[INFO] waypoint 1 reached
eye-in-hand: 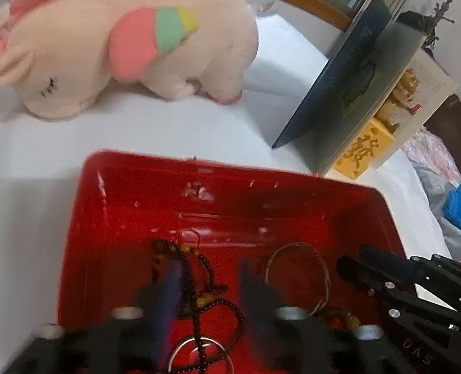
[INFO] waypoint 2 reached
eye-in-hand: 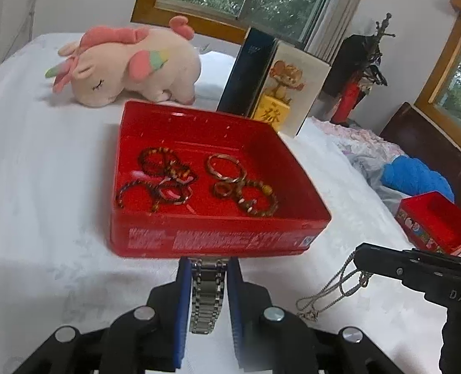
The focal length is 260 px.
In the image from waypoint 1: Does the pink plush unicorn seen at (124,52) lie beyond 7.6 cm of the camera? yes
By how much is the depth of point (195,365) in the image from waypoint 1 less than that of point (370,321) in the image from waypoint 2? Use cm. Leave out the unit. 13.6
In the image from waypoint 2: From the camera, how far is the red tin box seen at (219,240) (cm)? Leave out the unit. 25.6
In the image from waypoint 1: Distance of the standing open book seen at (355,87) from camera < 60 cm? yes
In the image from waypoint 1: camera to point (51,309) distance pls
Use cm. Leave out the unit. 12.7
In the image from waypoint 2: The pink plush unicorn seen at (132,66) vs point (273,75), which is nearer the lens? pink plush unicorn seen at (132,66)
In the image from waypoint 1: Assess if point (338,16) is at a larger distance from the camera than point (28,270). yes
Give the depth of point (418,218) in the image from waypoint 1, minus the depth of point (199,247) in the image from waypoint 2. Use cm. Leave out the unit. 10.5
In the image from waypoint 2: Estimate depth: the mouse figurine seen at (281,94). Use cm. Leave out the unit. 53.2
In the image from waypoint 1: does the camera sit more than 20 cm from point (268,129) yes
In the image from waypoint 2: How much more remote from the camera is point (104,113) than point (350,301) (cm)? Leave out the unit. 12.6
